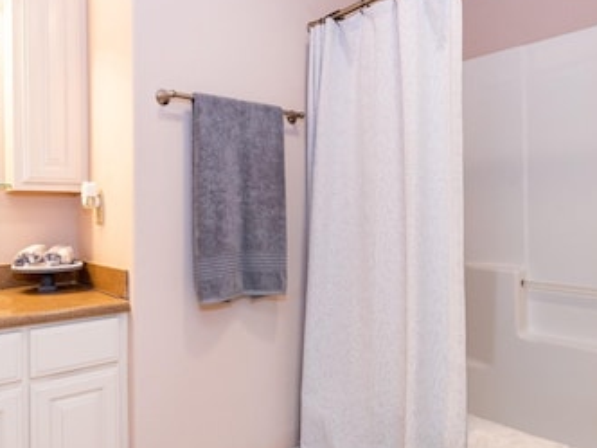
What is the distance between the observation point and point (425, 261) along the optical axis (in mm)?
1584

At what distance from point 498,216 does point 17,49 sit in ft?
7.22

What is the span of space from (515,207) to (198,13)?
5.38ft

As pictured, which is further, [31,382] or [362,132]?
[362,132]

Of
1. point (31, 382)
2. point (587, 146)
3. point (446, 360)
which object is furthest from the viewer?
point (587, 146)

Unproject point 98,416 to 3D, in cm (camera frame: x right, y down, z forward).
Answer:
(-67, 64, 142)

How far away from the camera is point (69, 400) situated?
4.46 feet

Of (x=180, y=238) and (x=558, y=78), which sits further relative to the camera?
(x=558, y=78)

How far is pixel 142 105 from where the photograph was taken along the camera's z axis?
4.76 ft

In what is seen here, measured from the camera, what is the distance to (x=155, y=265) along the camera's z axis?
1499mm

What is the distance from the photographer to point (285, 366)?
74.6 inches

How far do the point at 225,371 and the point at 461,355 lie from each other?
2.72 feet

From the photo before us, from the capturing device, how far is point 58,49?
1625mm

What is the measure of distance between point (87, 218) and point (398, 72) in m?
1.34

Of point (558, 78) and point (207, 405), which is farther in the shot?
point (558, 78)

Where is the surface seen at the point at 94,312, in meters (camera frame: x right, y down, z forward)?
(-0.68, 0.29, 1.39)

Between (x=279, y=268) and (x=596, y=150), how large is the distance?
4.54 feet

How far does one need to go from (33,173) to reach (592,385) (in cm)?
238

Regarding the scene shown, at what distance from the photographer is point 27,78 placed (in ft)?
5.12

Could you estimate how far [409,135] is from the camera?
1.58 m

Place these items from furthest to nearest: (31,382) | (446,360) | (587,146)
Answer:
(587,146) → (446,360) → (31,382)

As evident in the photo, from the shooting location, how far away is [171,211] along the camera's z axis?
1537 millimetres

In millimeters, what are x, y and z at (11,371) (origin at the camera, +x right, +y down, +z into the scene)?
(-866, 441, 1247)
